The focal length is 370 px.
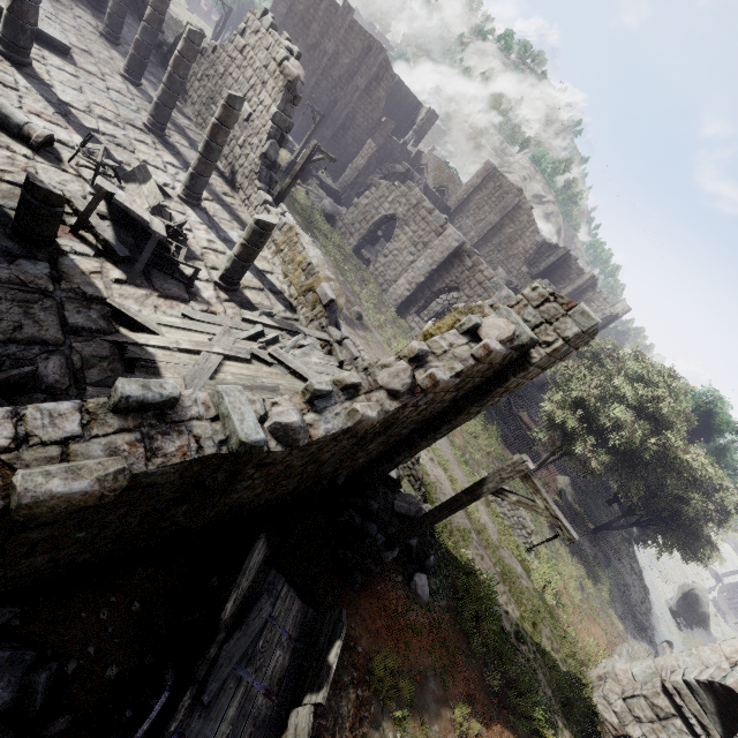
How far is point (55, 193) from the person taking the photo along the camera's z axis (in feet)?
19.9

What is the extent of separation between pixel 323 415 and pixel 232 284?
5879 mm

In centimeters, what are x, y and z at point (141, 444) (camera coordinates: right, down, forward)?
(-216, 72, 350)

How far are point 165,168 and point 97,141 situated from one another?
181 cm

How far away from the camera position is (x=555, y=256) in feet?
145

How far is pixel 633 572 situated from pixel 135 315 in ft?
121

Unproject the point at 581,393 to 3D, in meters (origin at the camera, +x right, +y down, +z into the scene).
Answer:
(10.10, 1.18, 17.52)

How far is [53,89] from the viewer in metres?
9.99

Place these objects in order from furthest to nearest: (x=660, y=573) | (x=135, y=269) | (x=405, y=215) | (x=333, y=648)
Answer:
(x=660, y=573), (x=405, y=215), (x=135, y=269), (x=333, y=648)

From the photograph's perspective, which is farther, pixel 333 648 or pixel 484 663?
pixel 484 663

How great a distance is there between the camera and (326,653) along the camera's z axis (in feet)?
18.5

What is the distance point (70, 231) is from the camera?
7.26 meters

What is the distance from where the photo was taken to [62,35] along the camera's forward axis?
455 inches

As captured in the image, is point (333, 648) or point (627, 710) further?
point (627, 710)

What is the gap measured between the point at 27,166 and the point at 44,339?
472 centimetres

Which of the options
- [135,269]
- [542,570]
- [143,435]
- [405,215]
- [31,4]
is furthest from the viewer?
[405,215]

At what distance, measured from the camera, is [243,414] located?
13.9 feet

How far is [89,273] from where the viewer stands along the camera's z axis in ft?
22.9

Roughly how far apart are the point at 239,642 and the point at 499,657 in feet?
26.9

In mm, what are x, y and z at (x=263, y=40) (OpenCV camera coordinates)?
(-3762, -11697, 13156)

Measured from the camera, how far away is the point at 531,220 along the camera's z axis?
37938mm

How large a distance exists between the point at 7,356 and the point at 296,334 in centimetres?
547

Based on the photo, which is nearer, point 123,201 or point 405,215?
point 123,201
